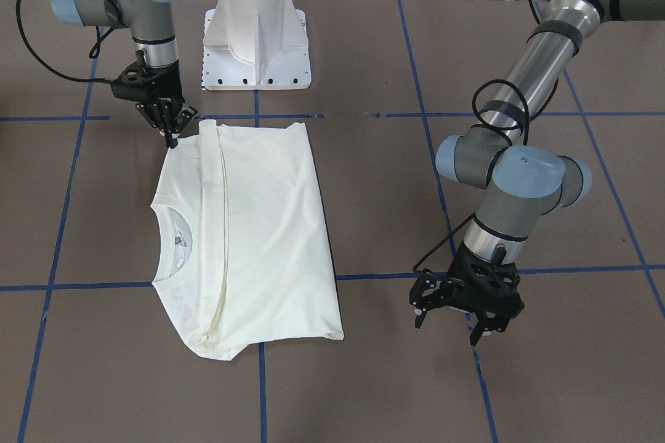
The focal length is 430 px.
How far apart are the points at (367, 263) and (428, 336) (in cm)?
17.8
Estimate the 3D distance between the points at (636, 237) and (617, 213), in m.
0.062
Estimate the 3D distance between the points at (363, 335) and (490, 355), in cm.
23.7
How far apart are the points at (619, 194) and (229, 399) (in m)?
0.956
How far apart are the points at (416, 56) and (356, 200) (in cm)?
46.8
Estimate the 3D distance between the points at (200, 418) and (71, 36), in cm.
96.8
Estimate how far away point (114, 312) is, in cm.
79.4
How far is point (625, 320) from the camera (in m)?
0.834
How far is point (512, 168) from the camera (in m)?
0.533
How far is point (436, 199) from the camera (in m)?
0.927
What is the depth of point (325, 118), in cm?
100.7
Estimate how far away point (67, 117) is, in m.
0.972
